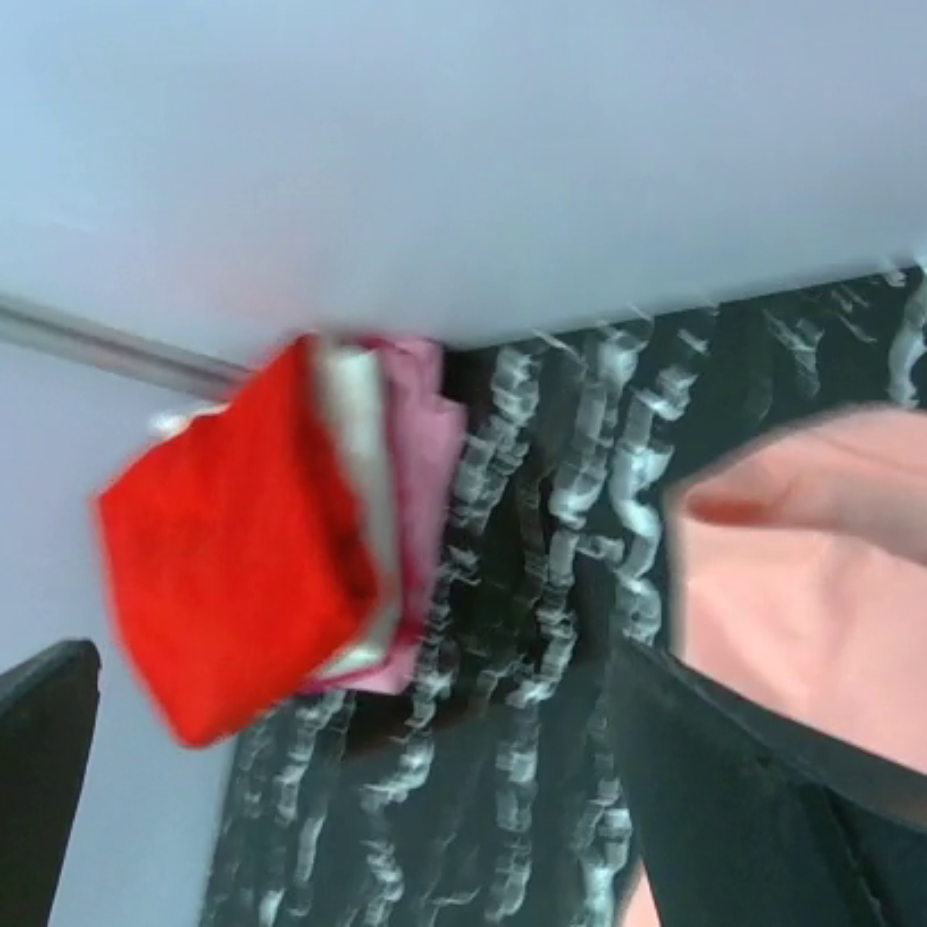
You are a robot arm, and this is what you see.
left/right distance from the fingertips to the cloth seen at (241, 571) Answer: left by 6.6 centimetres
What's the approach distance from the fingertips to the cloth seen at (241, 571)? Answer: 24.7 centimetres
